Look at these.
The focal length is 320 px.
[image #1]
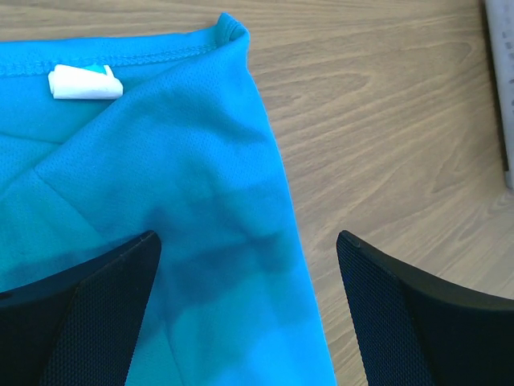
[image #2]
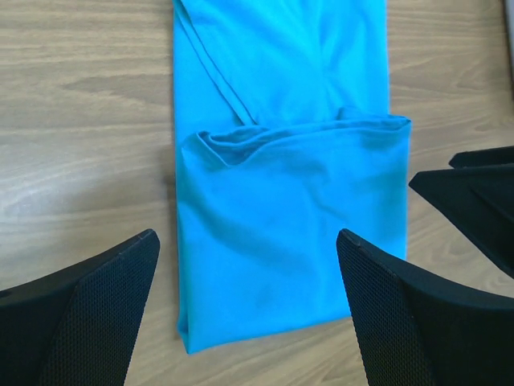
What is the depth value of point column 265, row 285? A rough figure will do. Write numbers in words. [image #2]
Twenty-five centimetres.
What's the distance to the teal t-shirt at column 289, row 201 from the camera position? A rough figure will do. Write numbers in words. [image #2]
Twenty-seven centimetres.
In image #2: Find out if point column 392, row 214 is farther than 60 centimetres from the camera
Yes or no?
No.
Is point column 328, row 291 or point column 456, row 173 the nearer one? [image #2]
Point column 456, row 173.
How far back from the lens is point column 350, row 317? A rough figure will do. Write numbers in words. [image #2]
Thirty-one centimetres.
